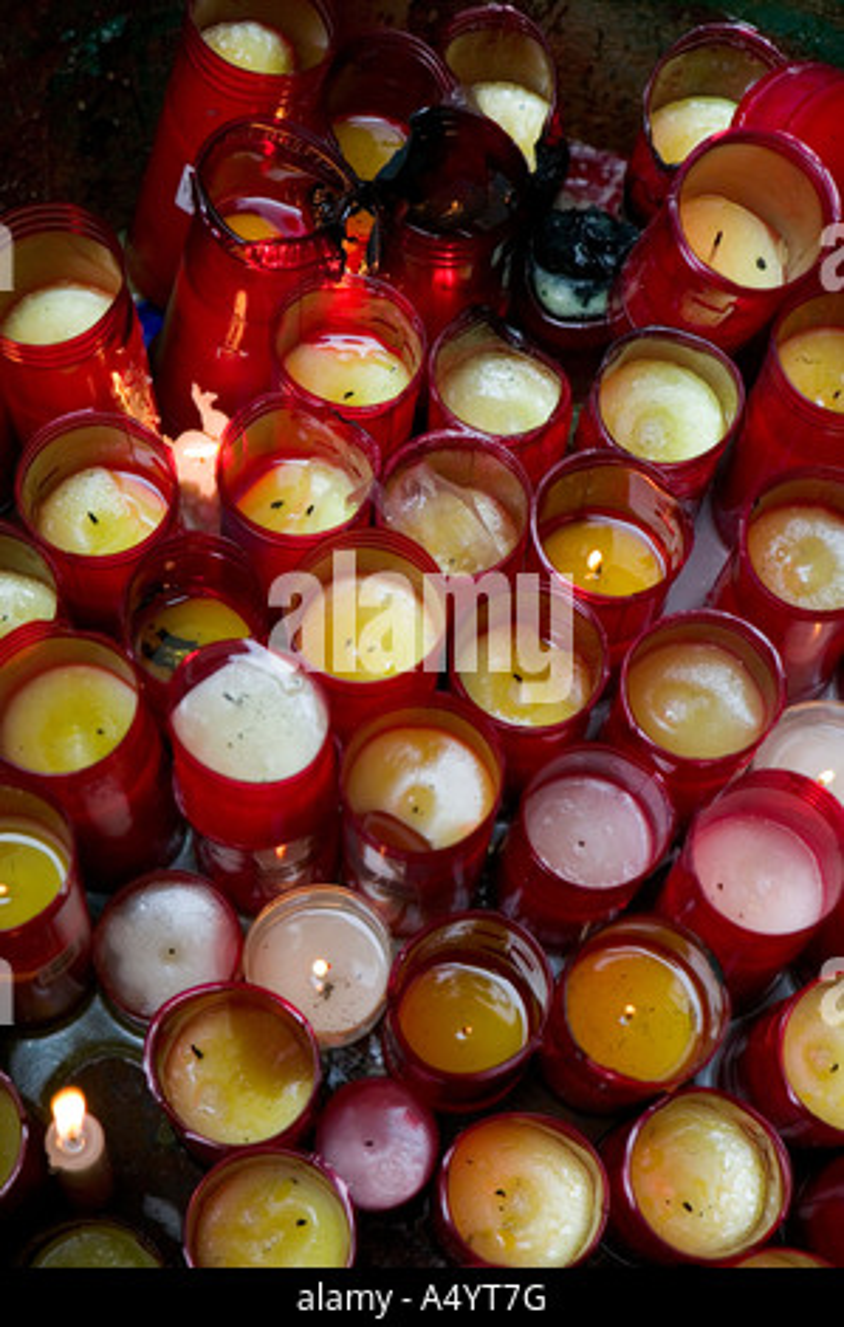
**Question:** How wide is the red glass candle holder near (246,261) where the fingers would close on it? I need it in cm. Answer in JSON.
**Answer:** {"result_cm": 6.0}

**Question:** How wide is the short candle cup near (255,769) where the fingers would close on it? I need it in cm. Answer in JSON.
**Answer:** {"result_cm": 5.6}

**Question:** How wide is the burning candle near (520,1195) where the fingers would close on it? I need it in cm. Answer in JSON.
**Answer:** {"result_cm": 5.7}

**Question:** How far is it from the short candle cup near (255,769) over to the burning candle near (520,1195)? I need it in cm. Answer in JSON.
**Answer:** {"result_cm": 17.2}

